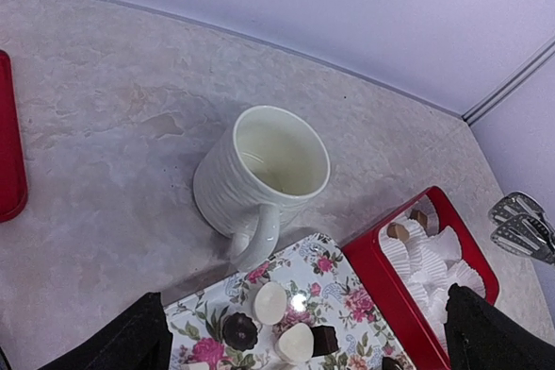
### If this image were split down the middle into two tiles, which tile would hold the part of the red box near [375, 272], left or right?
right

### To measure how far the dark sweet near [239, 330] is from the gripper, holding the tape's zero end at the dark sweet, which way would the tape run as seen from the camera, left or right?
right

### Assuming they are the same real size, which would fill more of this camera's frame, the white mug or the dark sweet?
the dark sweet

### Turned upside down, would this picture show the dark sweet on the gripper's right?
yes

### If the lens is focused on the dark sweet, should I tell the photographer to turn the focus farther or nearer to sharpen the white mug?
farther

